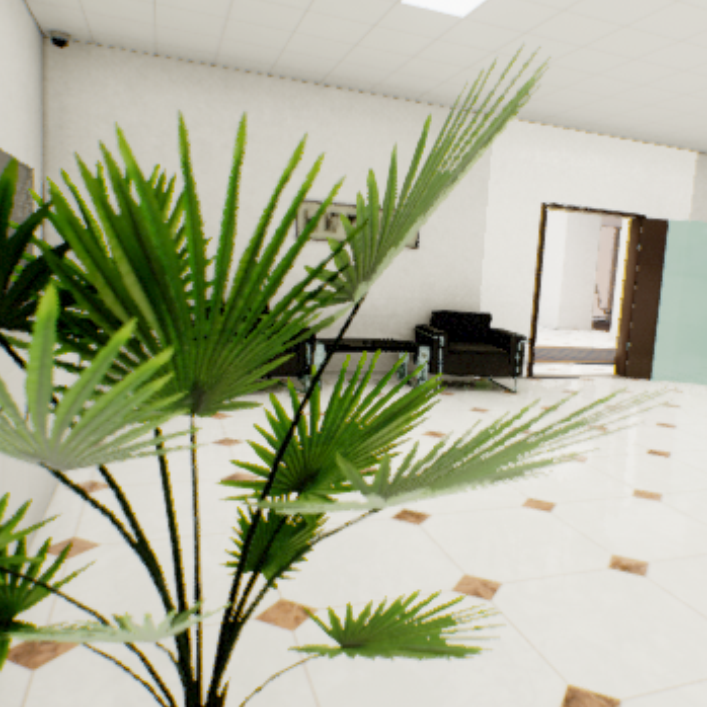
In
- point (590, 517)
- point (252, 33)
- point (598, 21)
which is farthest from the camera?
point (252, 33)

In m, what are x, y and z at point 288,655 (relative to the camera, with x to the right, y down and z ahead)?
(-0.19, 0.96, 2.10)

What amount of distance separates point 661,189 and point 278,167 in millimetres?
4867

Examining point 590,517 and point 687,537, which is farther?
point 590,517

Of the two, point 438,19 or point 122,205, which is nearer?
point 122,205

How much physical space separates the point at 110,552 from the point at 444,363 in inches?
167

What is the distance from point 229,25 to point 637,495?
4.54m

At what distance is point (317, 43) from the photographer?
212 inches

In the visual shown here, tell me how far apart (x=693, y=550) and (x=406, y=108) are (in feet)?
17.9

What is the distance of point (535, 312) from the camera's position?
7.65 metres

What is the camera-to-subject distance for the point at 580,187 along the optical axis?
7.59 m

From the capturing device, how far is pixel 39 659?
6.89 feet

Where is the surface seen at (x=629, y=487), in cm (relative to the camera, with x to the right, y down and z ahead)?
(170, 82, 379)

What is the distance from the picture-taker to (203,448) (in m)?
4.33

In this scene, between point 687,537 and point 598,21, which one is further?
point 598,21

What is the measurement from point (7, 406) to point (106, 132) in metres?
6.43

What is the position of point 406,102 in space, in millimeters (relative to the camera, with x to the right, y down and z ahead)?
(597, -2684, 6892)

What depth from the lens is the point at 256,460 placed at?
4107 millimetres

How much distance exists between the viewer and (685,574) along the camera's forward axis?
2.66 meters

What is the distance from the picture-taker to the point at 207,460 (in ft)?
13.4

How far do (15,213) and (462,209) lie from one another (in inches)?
187

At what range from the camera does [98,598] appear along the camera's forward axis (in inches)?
96.6

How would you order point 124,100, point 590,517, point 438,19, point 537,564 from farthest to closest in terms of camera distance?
point 124,100 > point 438,19 > point 590,517 > point 537,564
